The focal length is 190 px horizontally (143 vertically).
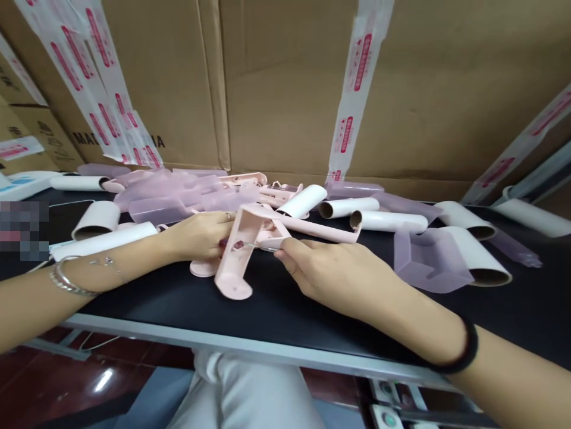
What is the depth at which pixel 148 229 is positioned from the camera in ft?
0.73

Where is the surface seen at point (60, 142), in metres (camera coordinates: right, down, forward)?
(-0.537, -0.228, 0.375)

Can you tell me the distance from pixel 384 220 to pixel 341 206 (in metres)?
0.07

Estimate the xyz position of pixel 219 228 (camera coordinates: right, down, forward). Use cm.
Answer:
(-6.9, 1.9, 18.7)

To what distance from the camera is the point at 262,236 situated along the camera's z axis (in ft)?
0.90

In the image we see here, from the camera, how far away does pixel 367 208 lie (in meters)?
0.36

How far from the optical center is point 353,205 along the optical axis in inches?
13.83

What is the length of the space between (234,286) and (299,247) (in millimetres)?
91

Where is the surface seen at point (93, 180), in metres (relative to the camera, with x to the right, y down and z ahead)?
(-0.407, -0.096, 0.343)

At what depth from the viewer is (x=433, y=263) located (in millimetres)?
283

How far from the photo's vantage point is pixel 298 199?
1.092 feet

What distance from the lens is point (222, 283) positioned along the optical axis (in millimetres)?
191

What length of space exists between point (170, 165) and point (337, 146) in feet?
1.28

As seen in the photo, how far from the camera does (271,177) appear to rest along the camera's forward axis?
1.508 feet

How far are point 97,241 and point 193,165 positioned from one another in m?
0.31

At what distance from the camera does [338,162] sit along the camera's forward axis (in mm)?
432

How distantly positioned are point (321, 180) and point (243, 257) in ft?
1.08

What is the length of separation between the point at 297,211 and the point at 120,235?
10.12 inches
